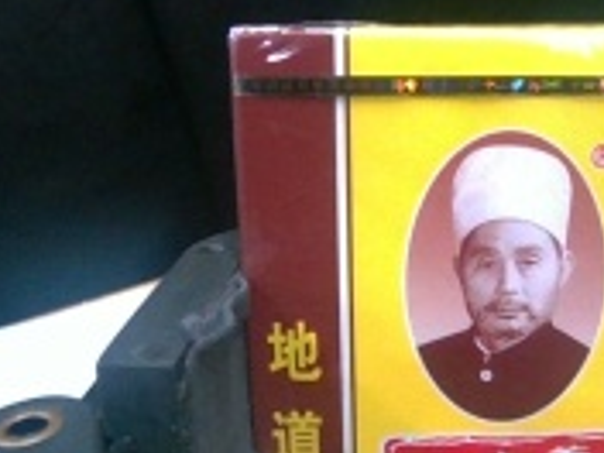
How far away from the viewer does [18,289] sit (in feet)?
3.84

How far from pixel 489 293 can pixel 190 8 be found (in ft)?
3.48

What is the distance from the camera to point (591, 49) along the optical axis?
0.246 ft

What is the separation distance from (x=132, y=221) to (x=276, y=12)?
14.98 inches

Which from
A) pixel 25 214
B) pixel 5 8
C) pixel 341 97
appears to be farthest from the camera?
pixel 25 214

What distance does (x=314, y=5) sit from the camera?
111.0 centimetres

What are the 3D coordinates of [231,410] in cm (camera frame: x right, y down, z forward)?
(-0.7, 2.0, 8.4)

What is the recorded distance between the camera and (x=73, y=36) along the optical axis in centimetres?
104.1

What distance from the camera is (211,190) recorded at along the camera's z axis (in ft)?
3.95

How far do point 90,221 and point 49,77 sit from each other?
0.720ft

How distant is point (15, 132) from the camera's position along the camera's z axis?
1.07 meters

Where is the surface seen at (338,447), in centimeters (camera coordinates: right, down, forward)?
(0.5, 2.6, 8.9)

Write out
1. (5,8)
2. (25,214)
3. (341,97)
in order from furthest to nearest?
(25,214), (5,8), (341,97)

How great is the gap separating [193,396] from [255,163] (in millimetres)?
26

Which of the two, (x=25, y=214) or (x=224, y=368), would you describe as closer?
(x=224, y=368)

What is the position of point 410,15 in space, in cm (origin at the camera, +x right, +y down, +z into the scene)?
(16.9, -32.5, 114.2)

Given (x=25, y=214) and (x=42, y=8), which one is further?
(x=25, y=214)

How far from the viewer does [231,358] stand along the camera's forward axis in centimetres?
8.3

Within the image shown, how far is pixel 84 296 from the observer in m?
1.21

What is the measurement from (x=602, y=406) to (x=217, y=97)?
3.606 ft

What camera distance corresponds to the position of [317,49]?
8.0cm

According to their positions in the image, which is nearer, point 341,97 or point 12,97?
point 341,97
